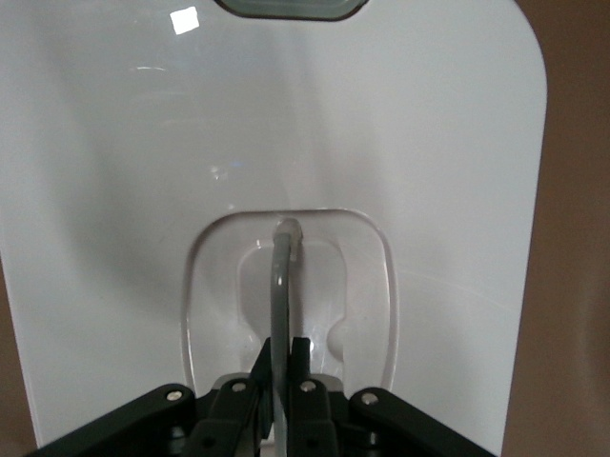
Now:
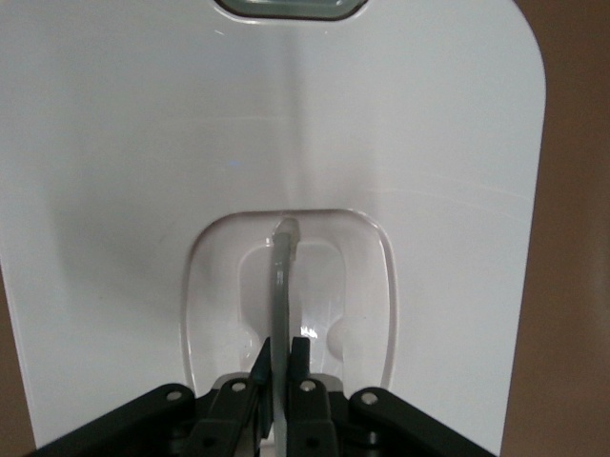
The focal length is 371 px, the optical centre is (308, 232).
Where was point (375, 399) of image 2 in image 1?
on the gripper
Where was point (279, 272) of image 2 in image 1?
moved
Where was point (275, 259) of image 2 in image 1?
moved
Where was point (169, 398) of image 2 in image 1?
on the gripper
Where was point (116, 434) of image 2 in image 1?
on the gripper
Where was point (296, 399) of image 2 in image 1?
on the gripper
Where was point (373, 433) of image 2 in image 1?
on the gripper
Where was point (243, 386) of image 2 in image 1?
on the gripper
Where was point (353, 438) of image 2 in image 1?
on the gripper
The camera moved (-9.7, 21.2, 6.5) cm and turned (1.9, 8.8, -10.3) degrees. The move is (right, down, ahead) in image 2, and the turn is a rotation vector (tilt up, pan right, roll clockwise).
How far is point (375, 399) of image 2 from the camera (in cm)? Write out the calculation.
Same point in image 1: it moves with the camera, so can't triangulate
Depth by eye ~ 10.9 cm
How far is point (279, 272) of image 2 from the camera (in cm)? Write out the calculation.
Same point in image 1: it moved, so can't triangulate
Depth by eye ~ 13.5 cm
